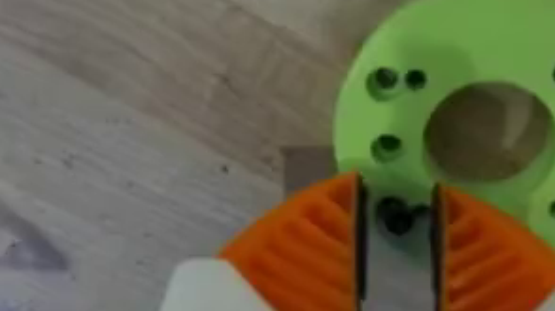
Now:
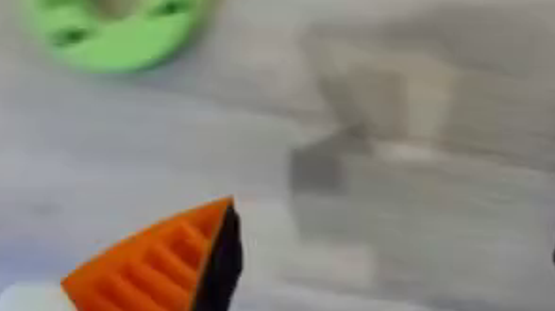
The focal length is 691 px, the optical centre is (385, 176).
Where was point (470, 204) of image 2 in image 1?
out of view
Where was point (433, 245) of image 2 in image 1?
out of view
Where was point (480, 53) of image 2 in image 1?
out of view
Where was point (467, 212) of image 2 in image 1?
out of view
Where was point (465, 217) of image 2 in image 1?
out of view
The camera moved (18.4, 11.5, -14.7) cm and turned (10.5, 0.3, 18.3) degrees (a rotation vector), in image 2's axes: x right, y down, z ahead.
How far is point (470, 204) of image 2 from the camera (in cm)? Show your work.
In image 1: out of view, so can't triangulate
Depth ≈ 38.8 cm
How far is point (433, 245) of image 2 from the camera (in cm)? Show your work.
In image 1: out of view, so can't triangulate
Depth ≈ 39.1 cm
